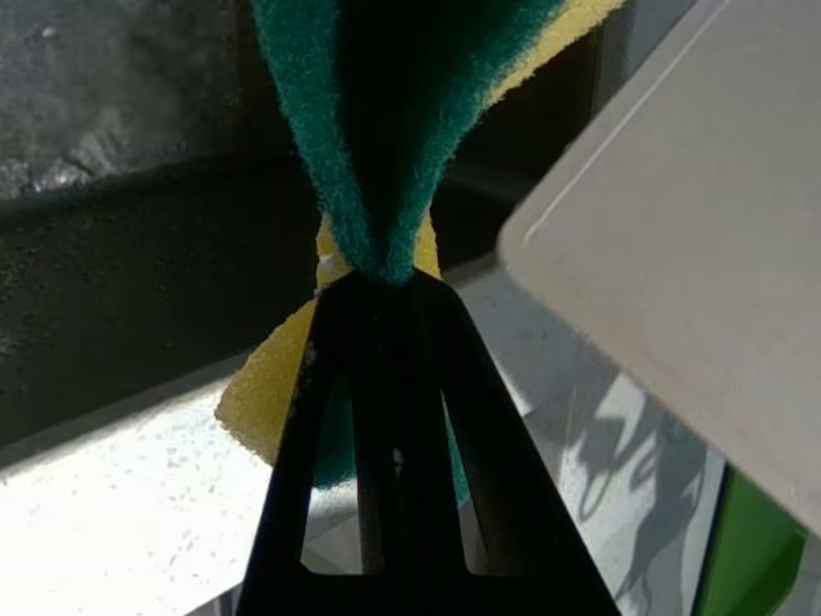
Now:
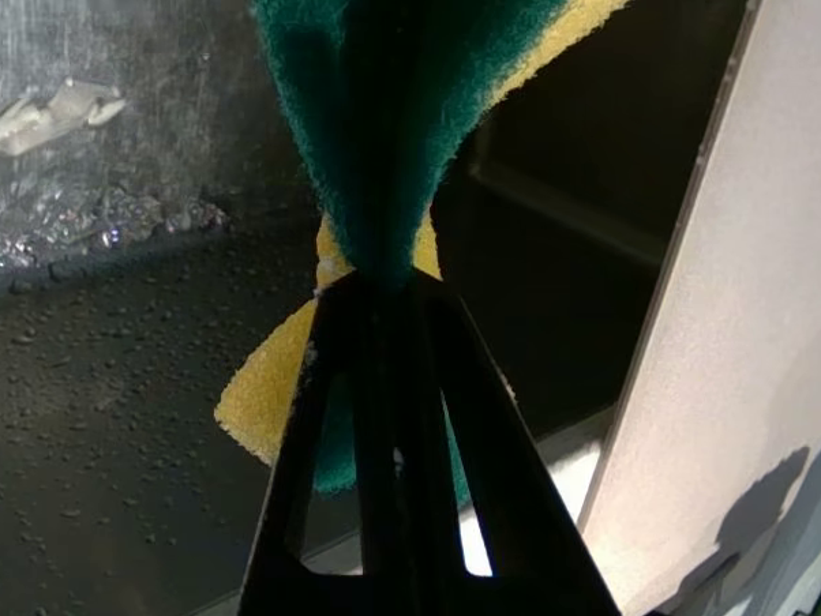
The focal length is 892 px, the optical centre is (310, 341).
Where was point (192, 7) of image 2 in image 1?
out of view
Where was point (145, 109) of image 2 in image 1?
[0, 79]
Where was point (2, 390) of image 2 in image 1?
out of view
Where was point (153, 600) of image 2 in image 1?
[3, 431]
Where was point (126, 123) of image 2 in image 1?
out of view
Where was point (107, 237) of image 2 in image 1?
out of view
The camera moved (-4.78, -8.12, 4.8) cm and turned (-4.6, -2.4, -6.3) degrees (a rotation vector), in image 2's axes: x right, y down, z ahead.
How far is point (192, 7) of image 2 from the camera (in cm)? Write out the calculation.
Match in image 1: out of view, so can't triangulate
Estimated depth ≈ 39.0 cm
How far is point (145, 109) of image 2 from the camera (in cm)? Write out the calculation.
Match in image 1: (0, 79)
Lens distortion: small
With the camera's turn undone = (0, 79) rotated by (4.6, 2.4, 6.3) degrees = (68, -28)
Parallax in y = -28 − 109 = -137 px
Pixels from centre = -28 − 341 = -369 px
Depth = (focal length × move down − pixels from centre × move ahead) / parallax = (892 × (-8.12) − (-369) × 4.8) / (-137) = (-7243.04 − (-1771.2)) / (-137) = -5471.84 / (-137) = 39.9 cm
